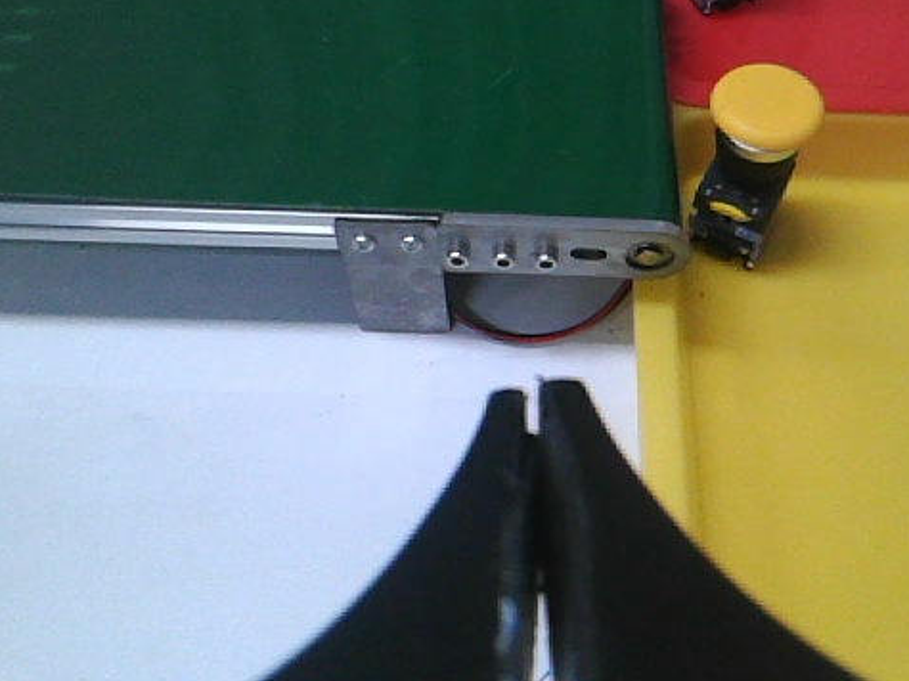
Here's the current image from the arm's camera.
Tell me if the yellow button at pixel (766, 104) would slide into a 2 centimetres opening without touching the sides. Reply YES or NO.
NO.
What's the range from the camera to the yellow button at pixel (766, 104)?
It's roughly 31.8 centimetres from the lens.
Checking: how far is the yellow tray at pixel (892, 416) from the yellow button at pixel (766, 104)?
It's about 11.9 centimetres.
